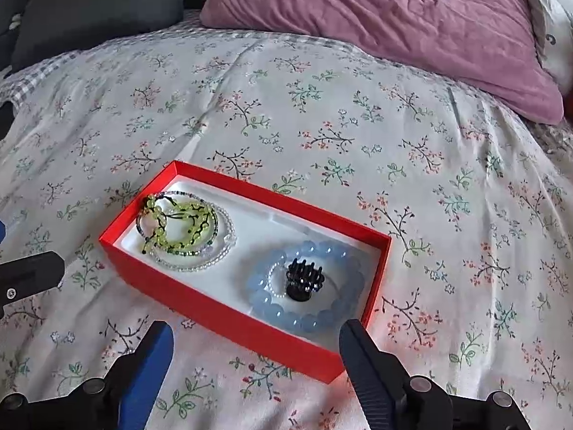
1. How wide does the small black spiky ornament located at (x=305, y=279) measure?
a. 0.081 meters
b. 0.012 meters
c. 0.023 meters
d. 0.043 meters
c
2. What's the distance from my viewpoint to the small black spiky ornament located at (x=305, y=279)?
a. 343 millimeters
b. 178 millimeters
b
